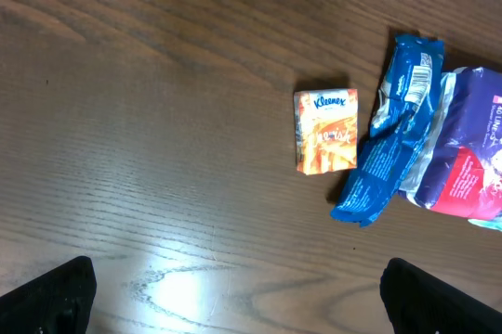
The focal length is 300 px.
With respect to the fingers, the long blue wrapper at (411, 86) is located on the right.
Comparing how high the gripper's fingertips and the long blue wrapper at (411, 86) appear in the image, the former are lower.
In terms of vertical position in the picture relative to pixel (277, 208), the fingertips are further down.
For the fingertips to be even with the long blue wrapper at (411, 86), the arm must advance 20.3 cm.
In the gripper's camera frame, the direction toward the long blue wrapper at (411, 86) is up.
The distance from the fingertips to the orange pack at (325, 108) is 20.0 cm.
